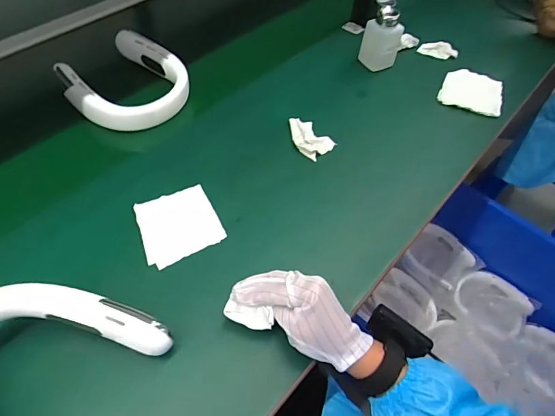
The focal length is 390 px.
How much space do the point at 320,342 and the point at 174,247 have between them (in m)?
0.225

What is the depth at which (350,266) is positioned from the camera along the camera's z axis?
19.26 inches

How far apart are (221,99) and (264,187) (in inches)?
8.46

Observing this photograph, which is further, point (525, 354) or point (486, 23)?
point (525, 354)

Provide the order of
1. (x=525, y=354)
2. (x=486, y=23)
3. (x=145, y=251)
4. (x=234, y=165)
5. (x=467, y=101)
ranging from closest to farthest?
1. (x=145, y=251)
2. (x=234, y=165)
3. (x=467, y=101)
4. (x=486, y=23)
5. (x=525, y=354)

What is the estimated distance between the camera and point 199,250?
0.498 meters

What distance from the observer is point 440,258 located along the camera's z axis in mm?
1169

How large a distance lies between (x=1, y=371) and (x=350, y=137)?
1.786 feet

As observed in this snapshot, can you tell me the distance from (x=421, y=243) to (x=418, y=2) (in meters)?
0.627

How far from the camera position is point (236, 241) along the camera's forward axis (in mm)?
506

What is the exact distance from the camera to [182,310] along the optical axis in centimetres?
45.3

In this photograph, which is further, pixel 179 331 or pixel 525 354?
pixel 525 354

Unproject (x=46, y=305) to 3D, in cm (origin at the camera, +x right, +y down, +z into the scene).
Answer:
(-22.9, 9.7, 38.6)

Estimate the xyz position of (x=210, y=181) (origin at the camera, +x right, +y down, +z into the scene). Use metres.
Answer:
(-0.097, -0.039, 0.562)

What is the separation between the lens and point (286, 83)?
27.73 inches

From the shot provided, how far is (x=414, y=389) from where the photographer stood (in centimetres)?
37.9

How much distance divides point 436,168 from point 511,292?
0.691m

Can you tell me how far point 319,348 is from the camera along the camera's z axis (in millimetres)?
384

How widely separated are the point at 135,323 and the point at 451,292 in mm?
934

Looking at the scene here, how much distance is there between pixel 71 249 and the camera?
19.49 inches

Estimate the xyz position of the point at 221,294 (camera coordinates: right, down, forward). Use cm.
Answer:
(-6.7, 10.4, 46.6)

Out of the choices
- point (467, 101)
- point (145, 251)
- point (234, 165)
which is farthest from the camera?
point (467, 101)

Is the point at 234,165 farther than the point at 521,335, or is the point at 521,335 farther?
the point at 521,335
